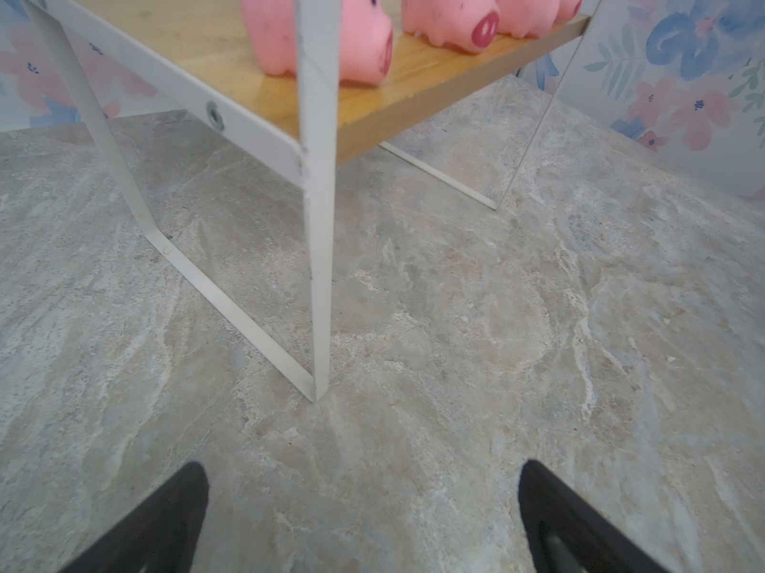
Would the small pink plastic pig at (458, 22) remain out ahead of the end effector after it moves 3 inches forward? -> Yes.
Would the white corner post at (314, 126) remain out ahead of the end effector after it moves 2 inches forward? -> No.
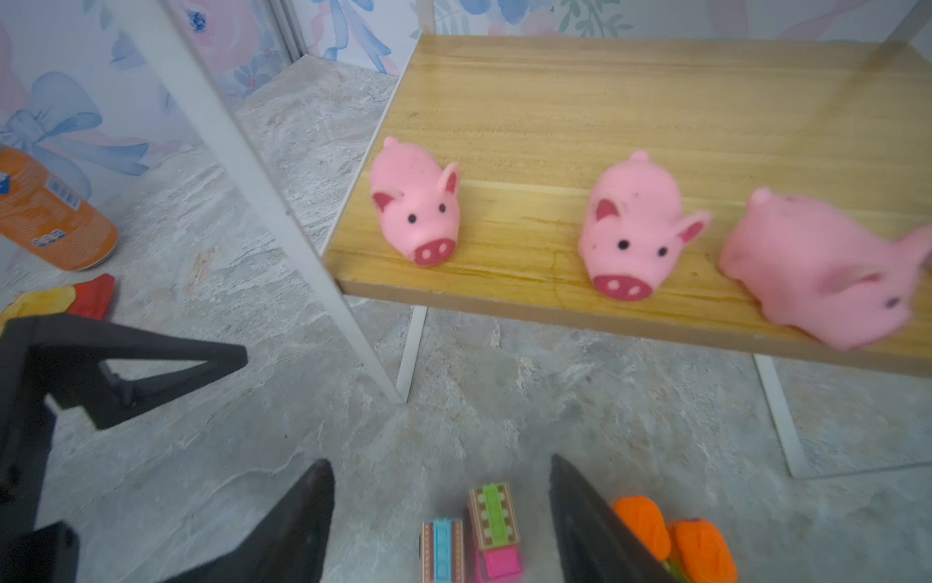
Would the white corner post at (147, 21) remain out ahead of the end effector after it moves 0.9 inches forward? -> No.
Would the small pink plastic pig at (412, 189) remain out ahead of the end effector after it moves 3.2 inches forward? -> No.
